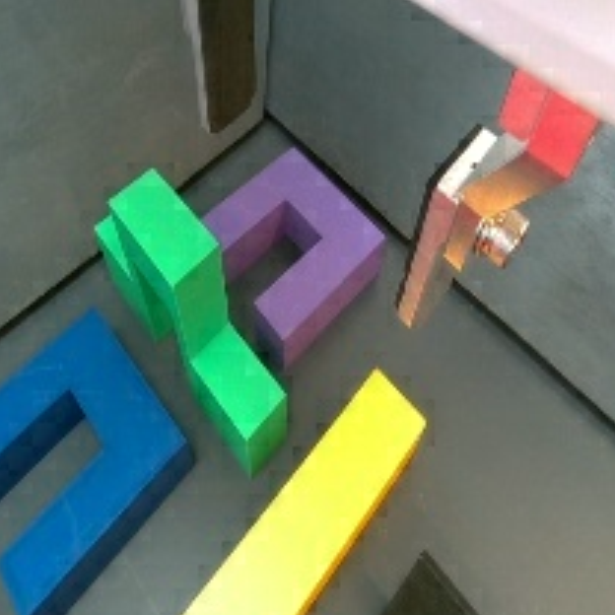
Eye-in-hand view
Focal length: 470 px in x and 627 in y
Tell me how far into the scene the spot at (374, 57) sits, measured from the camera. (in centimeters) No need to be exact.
38 cm

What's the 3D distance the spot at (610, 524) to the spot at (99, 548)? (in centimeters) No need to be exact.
29 cm

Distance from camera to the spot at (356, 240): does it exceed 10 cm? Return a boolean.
true

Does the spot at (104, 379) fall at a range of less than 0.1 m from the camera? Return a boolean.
false

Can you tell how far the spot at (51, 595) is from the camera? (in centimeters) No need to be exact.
23 cm

